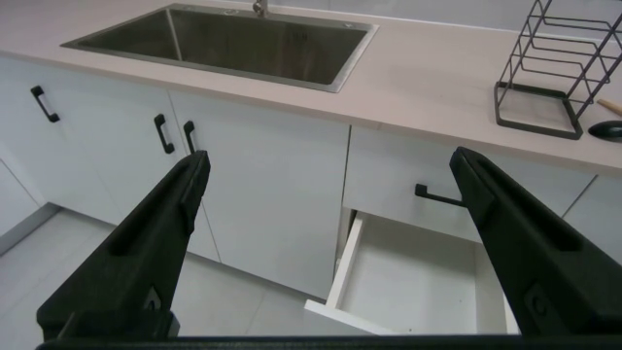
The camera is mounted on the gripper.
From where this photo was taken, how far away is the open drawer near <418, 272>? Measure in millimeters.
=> The open drawer near <418, 272> sits about 758 millimeters away.
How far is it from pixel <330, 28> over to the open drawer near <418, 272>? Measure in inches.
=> I get 26.2 inches.
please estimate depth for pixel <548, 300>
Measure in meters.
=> 0.078 meters from the camera.
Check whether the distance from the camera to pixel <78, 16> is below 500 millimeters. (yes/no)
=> No.
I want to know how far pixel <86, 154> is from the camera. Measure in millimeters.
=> Somewhere near 881 millimeters.
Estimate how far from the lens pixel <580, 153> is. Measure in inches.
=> It's 17.8 inches away.
